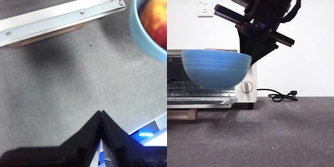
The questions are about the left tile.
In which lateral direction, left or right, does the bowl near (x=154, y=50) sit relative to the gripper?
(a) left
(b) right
b
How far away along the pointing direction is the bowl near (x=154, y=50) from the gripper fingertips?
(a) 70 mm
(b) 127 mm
b
